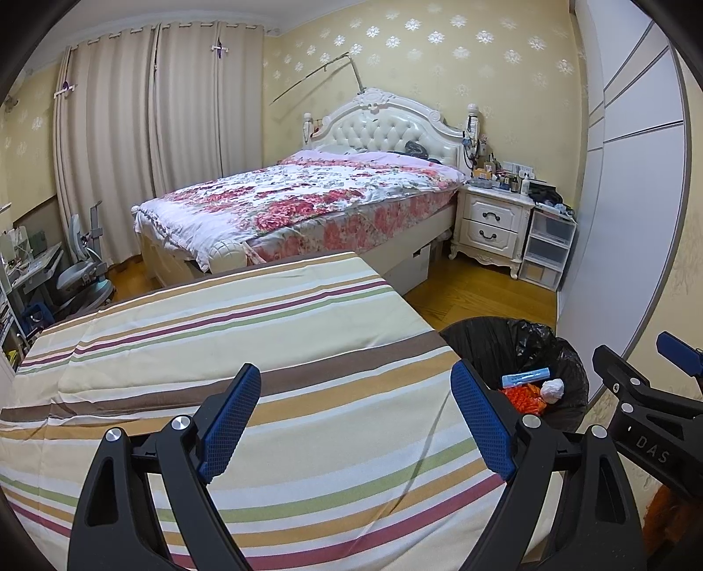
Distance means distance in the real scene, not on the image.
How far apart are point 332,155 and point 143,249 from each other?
1.745m

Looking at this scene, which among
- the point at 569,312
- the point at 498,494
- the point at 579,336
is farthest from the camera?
the point at 569,312

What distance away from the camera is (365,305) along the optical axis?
35.1cm

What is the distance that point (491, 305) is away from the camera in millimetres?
1416

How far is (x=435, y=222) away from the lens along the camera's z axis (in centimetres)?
154.0

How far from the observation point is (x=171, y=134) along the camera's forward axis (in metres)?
1.852

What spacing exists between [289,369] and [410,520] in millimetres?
182

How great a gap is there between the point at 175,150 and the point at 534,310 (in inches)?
130.93

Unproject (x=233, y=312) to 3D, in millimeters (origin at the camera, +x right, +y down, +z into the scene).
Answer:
(-168, 23, 348)

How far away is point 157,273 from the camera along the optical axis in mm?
1648

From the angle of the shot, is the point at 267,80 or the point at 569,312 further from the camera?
the point at 267,80

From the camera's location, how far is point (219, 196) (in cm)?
105.3

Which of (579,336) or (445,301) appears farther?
(445,301)

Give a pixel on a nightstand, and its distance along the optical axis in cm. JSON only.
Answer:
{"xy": [492, 224], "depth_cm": 159.0}

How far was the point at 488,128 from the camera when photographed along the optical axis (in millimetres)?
1630

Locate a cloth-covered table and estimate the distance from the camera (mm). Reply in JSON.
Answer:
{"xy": [246, 352], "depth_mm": 281}

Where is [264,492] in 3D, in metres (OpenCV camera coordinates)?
(-0.068, 0.146, 0.153)

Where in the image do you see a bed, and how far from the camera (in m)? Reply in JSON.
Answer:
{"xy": [308, 198], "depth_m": 0.867}

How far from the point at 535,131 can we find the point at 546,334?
1.961m

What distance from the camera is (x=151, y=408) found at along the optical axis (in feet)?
0.664
